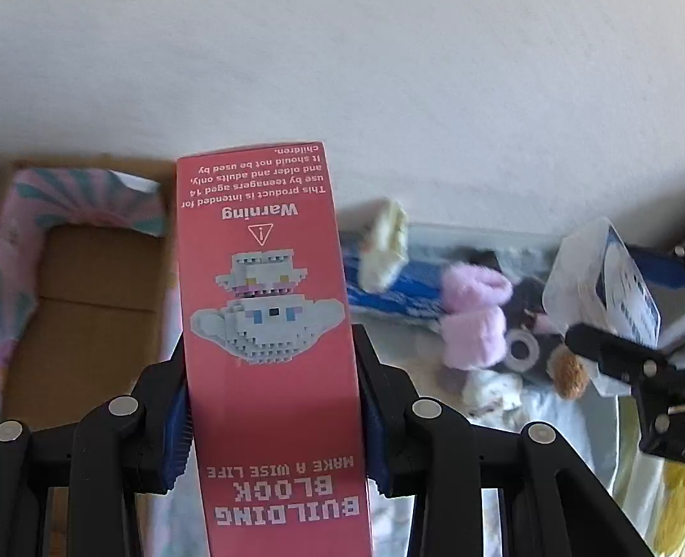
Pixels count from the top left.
Does the point at (294,410) lie beyond 40 millimetres of the camera?
[a] No [b] Yes
b
What's the camera depth reading for the point at (265,343)?
[a] 163 millimetres [b] 94 millimetres
b
If I drew a straight line from the point at (294,410) to the point at (424,51), how long would it be?
[a] 205 millimetres [b] 474 millimetres [c] 312 millimetres
a
Distance, the point at (251,247) to the point at (265,343)?
25 millimetres
Tell me how far into the scene the point at (207,456) sits, measured from the camera.
[a] 85 millimetres [b] 171 millimetres
a
Tell me the distance from the camera to the point at (424,51).
[a] 201 millimetres [b] 95 millimetres
a
is the point at (251,247) nearer to camera compared to the point at (123,502)
[a] No [b] Yes
a
